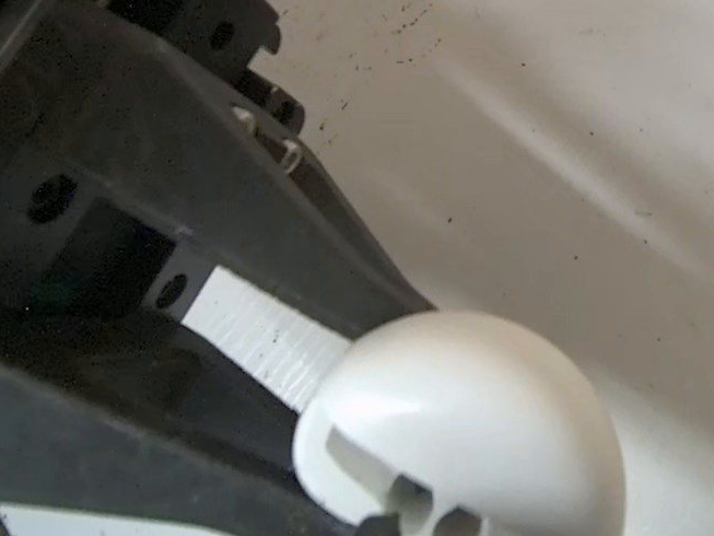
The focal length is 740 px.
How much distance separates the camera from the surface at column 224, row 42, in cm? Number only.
14.8
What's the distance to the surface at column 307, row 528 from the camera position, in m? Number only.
0.116
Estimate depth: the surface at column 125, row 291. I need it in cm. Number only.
14.9
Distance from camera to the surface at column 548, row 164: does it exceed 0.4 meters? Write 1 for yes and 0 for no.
0
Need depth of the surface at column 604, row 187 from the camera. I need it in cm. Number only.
19.7
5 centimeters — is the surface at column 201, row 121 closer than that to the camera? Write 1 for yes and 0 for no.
0
